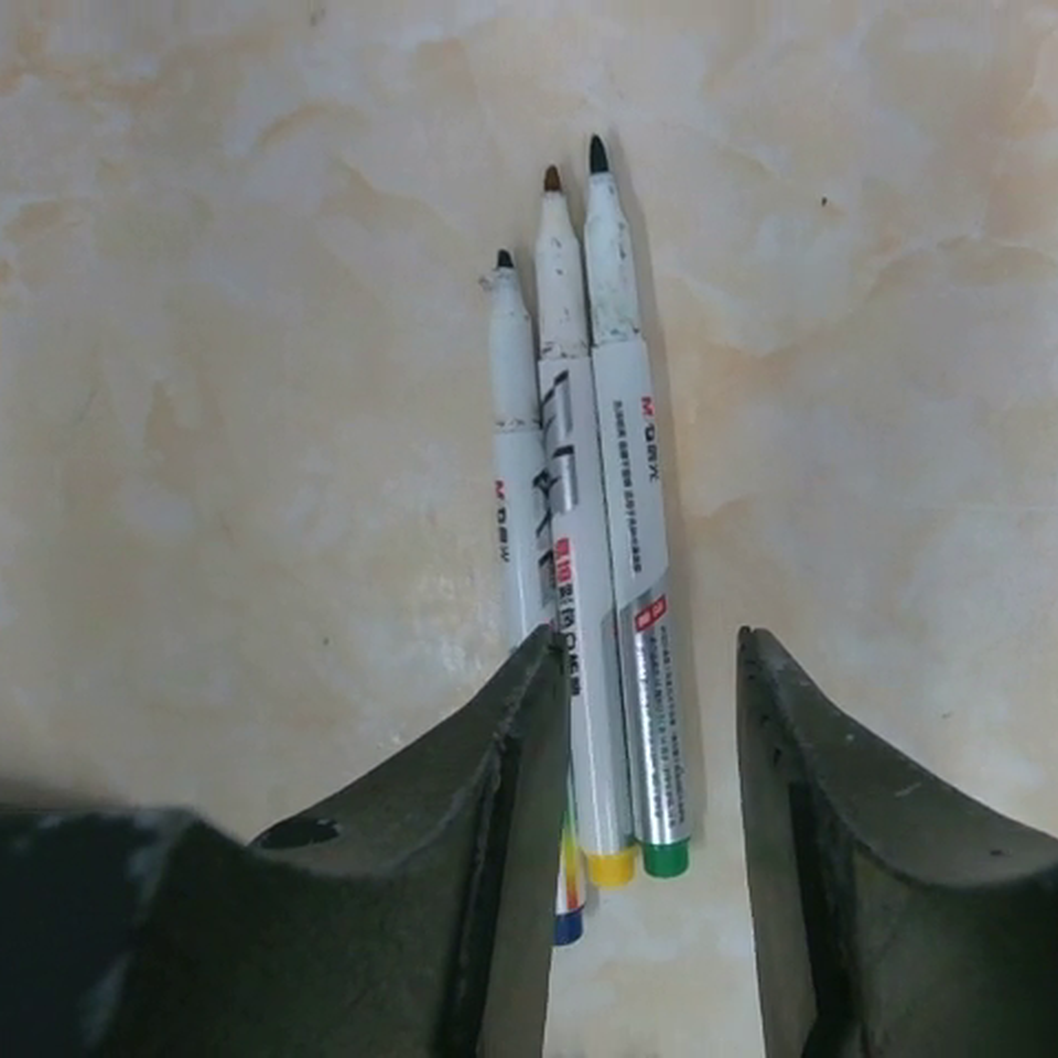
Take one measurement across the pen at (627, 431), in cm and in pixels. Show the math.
Actual size ~ 13.5 cm
Edges: (601, 139), (668, 876)
Size in pixels = sqrt((668 - 601)**2 + (876 - 139)**2) = 740 px
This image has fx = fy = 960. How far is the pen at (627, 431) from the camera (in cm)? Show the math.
Depth = focal length * actual size / size in pixels = 960 * 13.5 / 740 = 17.5 cm
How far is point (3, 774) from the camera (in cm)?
20.9
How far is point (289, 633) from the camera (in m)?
0.194
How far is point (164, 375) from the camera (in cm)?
19.0
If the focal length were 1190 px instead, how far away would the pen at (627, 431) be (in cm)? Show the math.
Depth = focal length * actual size / size in pixels = 1190 * 13.5 / 740 = 21.7 cm
